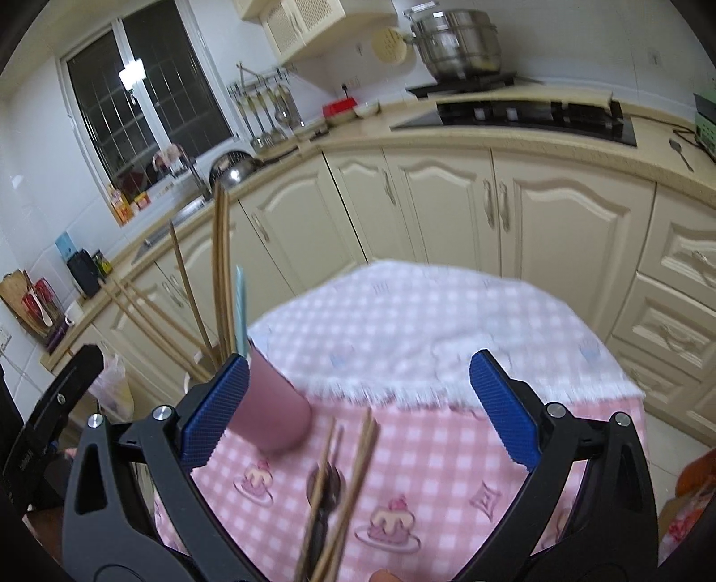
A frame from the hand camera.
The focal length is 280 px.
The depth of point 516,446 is 2.5 in.
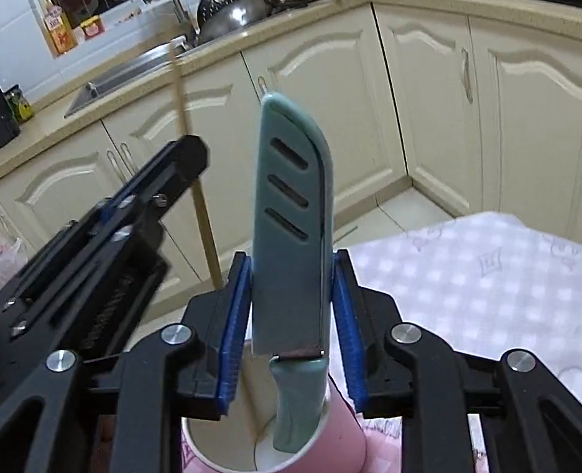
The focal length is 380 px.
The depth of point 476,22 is 26.0 in.
